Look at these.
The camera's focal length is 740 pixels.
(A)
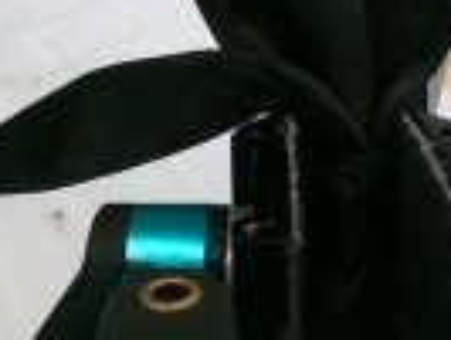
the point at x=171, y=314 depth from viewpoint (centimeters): 6.7
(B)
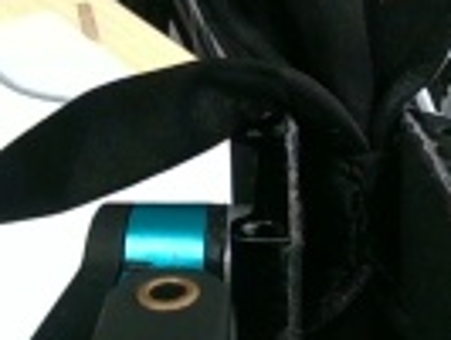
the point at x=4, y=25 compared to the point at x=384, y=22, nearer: point at x=384, y=22
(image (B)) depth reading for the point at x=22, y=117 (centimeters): 49.8
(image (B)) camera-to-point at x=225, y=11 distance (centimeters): 10.9
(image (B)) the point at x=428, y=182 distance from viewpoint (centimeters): 8.9
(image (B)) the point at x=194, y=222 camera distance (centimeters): 8.6
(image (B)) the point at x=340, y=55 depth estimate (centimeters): 10.5
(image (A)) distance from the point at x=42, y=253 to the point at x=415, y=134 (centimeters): 28.9
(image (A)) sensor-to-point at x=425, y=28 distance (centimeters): 10.6
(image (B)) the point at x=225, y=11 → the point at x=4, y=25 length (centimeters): 51.3
